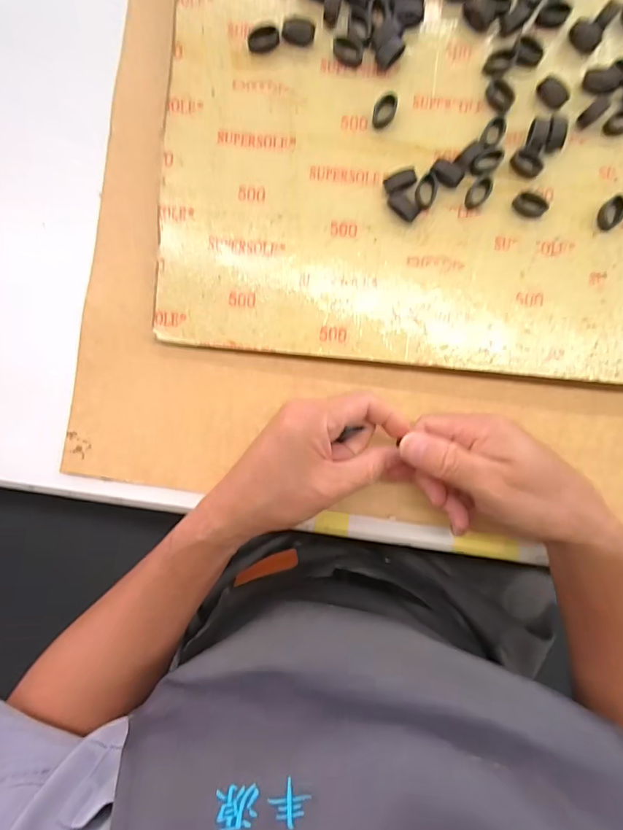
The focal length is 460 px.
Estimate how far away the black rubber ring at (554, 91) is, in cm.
30.5
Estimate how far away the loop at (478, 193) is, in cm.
30.8
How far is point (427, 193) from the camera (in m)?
0.30
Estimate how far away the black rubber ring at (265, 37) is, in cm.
30.6
